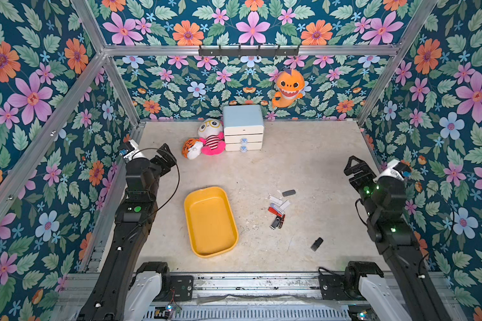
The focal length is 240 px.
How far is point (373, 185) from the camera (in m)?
0.653
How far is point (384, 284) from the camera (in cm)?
61.0
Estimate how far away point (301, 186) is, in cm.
99.0
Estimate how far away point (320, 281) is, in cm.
76.1
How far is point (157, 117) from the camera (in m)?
1.261
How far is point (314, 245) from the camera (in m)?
0.834
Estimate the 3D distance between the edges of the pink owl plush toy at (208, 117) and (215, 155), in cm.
18.6
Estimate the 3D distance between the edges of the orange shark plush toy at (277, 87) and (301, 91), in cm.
10.5
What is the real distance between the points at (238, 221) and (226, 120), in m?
0.418
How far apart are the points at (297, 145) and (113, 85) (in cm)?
89.9
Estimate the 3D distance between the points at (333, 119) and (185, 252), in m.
0.964
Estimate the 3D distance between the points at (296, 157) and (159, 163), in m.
0.653
